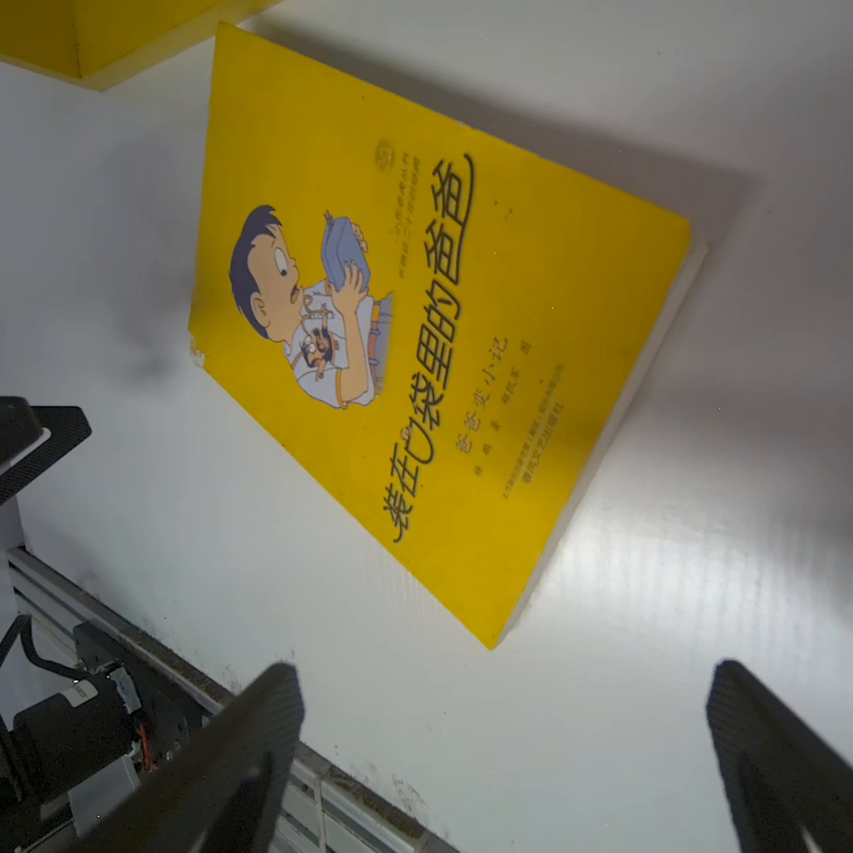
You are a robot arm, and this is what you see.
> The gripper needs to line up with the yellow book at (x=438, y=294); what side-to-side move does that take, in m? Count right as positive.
-0.020
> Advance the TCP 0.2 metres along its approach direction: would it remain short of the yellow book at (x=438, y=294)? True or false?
False.
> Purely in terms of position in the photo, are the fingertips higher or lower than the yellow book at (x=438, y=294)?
Lower.
